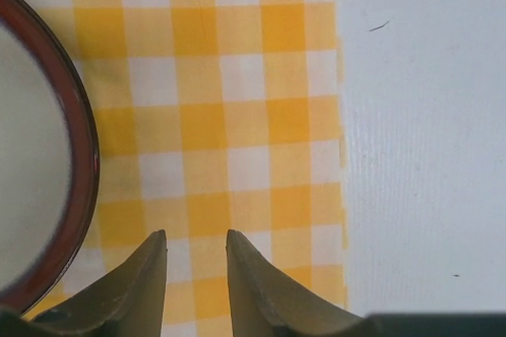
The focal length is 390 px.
From the lens, the cloth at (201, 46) is about 21.7 centimetres away.
